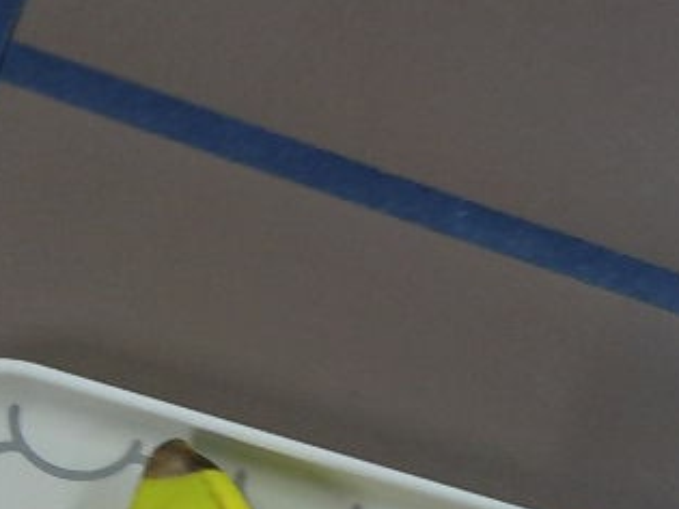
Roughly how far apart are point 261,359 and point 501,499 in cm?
6.8

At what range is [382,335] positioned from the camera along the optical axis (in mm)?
242

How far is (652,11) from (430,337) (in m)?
0.098

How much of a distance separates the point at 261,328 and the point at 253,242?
0.068ft

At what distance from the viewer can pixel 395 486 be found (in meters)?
0.236

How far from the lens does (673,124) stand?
251mm

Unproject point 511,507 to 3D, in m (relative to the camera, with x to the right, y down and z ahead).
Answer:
(0.041, 0.060, 0.233)

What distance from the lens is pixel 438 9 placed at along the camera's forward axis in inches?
9.83

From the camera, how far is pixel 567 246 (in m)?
0.247

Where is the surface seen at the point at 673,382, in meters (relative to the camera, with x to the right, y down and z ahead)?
(0.083, 0.032, 0.246)

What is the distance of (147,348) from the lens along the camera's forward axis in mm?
239

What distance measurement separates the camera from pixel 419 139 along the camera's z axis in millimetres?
247

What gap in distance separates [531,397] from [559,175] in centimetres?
5.5

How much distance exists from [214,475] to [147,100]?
91 millimetres

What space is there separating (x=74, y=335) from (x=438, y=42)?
0.113 m

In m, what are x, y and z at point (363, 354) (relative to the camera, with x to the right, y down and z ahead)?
(0.006, 0.024, 0.242)

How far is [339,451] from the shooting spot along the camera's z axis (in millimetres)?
239

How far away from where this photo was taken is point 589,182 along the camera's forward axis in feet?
0.816
